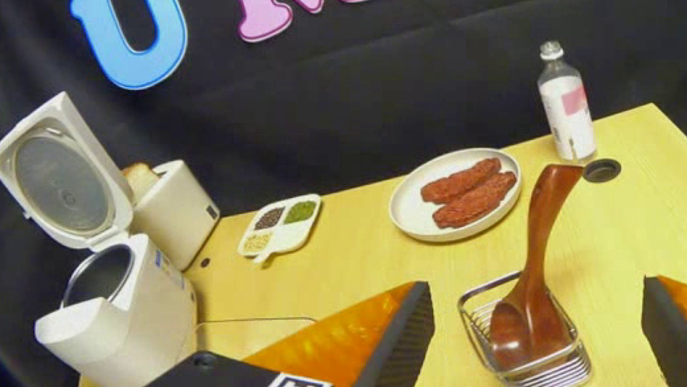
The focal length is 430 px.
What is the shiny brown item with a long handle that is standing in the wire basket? A wooden ladle or spoon
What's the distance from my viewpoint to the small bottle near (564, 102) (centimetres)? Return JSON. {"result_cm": 46.9}
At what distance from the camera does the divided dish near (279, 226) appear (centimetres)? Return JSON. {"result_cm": 77.5}
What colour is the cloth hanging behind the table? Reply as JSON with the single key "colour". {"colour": "black"}
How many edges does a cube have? A cube has 12 edges.
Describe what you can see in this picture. A light wooden table in front of a black cloth holds an open white rice cooker, a toaster with bread in it, a small divided dish, a plate of reddish-brown food, a bottle, and a wooden ladle in a wire basket, with your gripper at the bottom edge.
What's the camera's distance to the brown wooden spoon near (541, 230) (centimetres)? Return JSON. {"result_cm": 28.3}
